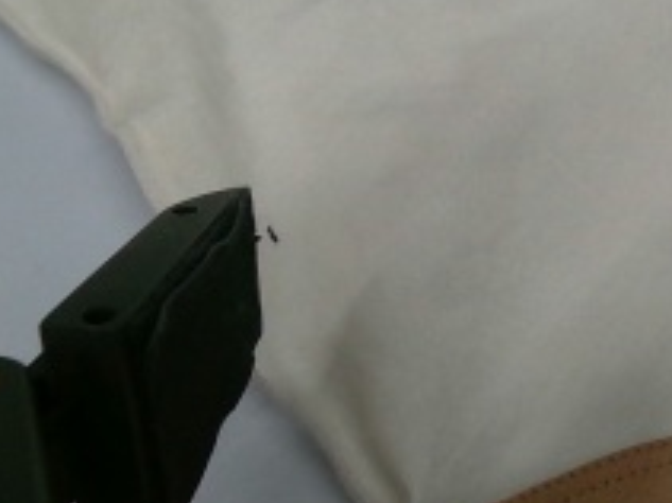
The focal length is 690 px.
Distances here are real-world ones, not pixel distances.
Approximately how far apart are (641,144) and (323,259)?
69mm

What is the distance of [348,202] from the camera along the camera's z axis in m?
0.138

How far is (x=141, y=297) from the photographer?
7.5 cm

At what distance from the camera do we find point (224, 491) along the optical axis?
0.121 m

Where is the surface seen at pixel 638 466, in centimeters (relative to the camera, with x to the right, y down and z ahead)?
(5.0, 3.6, 10.9)

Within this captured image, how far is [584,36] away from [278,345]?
93 mm

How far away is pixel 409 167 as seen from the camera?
5.49 inches

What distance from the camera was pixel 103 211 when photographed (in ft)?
0.475

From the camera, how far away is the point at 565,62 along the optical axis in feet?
0.473

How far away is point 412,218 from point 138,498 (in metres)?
0.077

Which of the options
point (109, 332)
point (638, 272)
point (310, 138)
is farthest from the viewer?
point (310, 138)

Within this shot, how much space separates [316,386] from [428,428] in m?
0.021

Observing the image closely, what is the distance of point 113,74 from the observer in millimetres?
158

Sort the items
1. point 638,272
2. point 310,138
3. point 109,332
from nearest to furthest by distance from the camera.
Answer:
point 109,332
point 638,272
point 310,138

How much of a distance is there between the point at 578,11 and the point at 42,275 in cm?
12.4

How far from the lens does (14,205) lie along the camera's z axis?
14.8 cm

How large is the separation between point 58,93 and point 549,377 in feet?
0.385

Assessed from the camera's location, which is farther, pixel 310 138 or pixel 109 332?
pixel 310 138

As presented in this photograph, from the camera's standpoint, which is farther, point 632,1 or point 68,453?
point 632,1

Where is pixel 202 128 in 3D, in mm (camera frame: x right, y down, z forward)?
(-27, -26, 149)

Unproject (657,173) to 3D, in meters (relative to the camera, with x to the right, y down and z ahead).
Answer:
(0.065, -0.016, 0.131)

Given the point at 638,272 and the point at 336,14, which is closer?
the point at 638,272

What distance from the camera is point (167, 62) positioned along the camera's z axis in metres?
0.157
